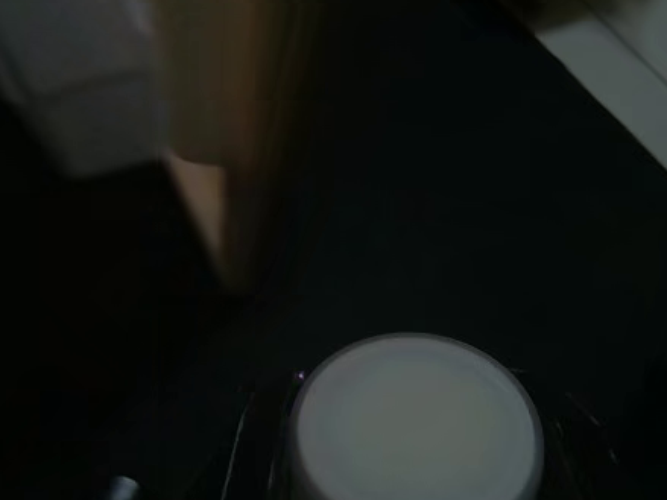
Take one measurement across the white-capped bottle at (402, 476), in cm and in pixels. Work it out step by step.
Physical size ≈ 3.1 cm
Endpoints: (292, 476), (541, 476)
Apparent size = 541 − 292 = 249 px
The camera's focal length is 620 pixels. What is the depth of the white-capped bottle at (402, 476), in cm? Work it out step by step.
Depth = focal length × physical size ÷ apparent size = 620 × 3.1 ÷ 249 = 7.7 cm
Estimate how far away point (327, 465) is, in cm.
7.7
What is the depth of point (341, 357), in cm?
8.9
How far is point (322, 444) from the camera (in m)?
0.079
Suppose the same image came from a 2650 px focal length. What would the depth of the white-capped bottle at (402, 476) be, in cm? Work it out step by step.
Depth = focal length × physical size ÷ apparent size = 2650 × 3.1 ÷ 249 = 33.0 cm
